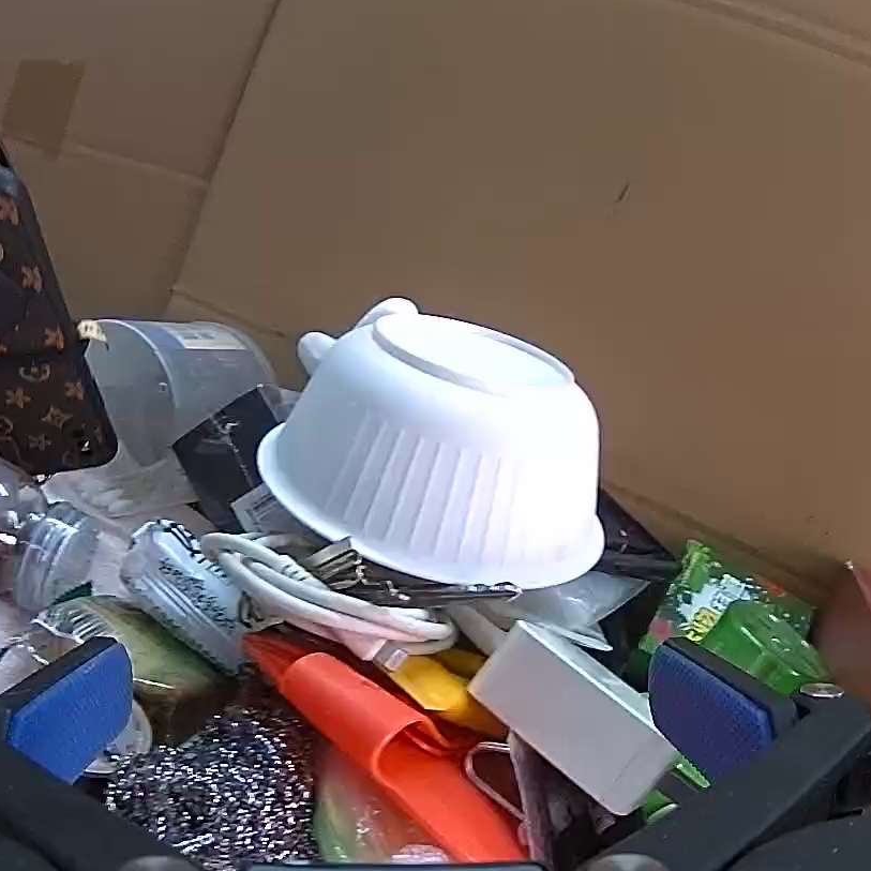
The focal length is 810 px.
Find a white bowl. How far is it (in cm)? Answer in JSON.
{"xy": [440, 446], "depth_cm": 21.6}
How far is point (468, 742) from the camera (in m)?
0.20
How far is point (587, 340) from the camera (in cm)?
33.4
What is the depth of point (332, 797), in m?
0.18
